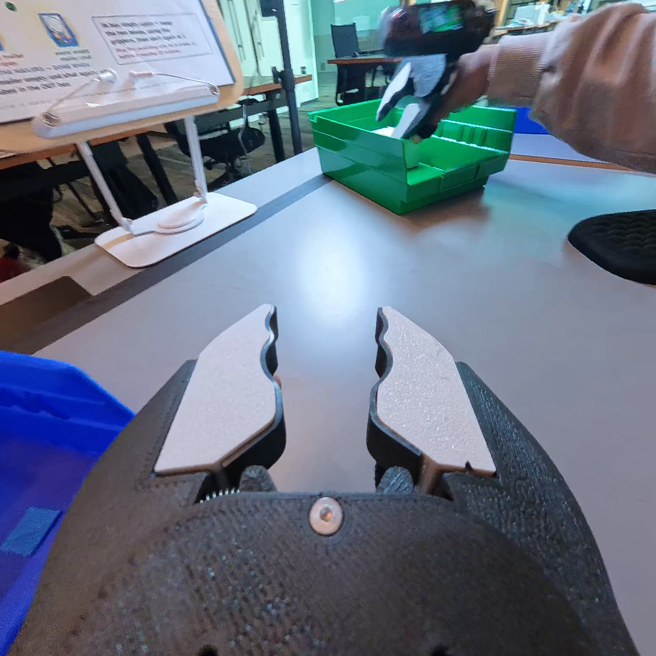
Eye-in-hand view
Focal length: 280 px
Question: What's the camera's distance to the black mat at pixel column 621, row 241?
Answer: ~302 millimeters

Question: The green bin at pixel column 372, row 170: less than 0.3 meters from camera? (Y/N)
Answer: N

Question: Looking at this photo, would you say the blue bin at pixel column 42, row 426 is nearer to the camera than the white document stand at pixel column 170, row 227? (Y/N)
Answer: Y

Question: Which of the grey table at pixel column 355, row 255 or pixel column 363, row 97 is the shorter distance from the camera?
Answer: The grey table at pixel column 355, row 255

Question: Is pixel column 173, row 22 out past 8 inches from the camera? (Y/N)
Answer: Y

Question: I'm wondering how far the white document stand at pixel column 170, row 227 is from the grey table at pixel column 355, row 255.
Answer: ~304 millimeters

